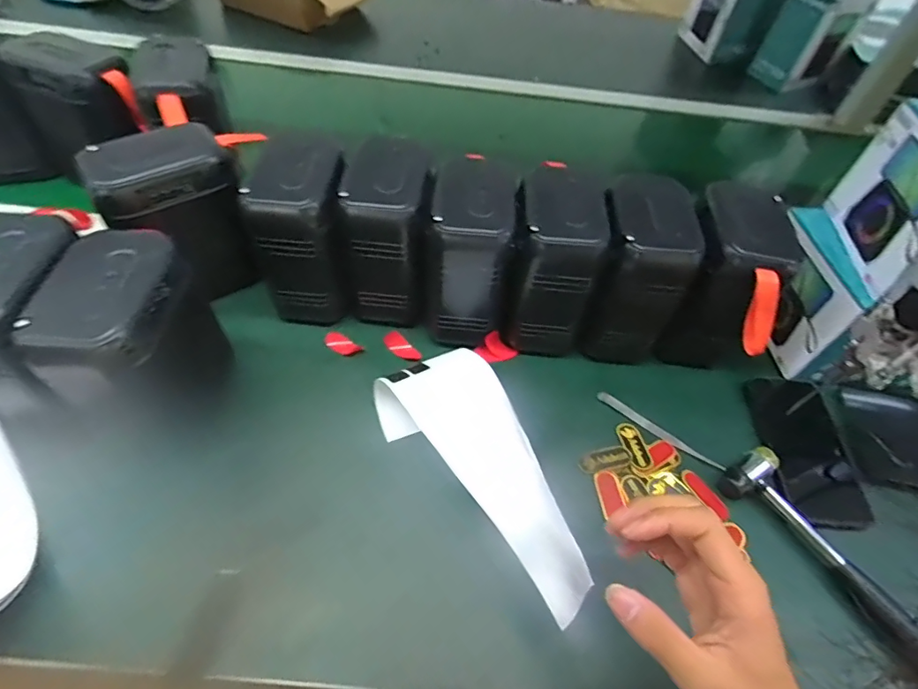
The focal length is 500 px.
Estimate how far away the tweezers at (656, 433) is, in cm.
47.3
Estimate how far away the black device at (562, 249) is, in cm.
48.4
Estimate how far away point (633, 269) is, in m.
0.443
